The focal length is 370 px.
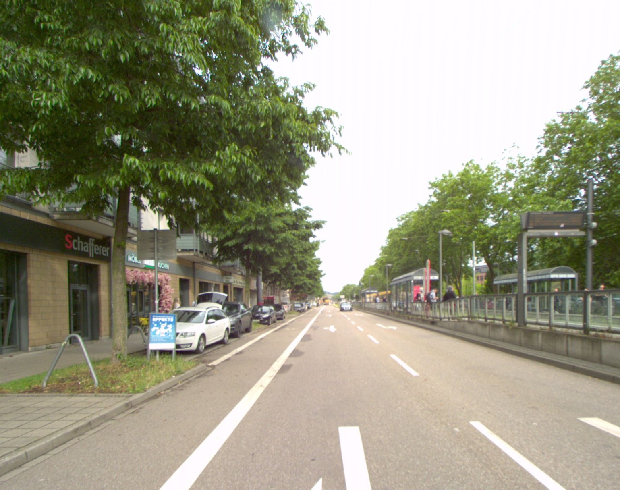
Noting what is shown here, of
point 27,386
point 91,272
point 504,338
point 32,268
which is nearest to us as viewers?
point 27,386

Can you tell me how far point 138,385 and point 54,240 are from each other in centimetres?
778

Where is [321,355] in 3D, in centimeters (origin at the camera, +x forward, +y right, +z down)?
(1119, 39, 349)

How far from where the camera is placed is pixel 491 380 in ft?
22.5

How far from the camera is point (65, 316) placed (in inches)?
498

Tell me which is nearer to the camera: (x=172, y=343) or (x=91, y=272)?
(x=172, y=343)

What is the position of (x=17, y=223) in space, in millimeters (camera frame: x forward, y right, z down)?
(11064, -8236, -523)

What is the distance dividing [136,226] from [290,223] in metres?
8.90

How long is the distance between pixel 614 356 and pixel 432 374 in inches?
130

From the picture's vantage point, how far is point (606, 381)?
589 cm

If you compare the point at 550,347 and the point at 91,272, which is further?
the point at 91,272

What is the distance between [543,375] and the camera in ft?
23.1

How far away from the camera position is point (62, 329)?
40.9ft

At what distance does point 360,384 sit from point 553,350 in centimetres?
479

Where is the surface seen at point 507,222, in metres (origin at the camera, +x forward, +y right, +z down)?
(36.46, 19.74, -2.16)

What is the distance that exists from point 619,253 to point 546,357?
131 ft

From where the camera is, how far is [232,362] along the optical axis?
10542mm

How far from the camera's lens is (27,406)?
19.0ft

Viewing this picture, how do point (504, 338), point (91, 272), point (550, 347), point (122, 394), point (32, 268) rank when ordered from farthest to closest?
1. point (91, 272)
2. point (32, 268)
3. point (504, 338)
4. point (550, 347)
5. point (122, 394)

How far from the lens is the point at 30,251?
453 inches

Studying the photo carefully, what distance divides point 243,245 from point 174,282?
4870 millimetres

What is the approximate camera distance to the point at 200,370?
883 centimetres

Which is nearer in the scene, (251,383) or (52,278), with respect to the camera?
(251,383)
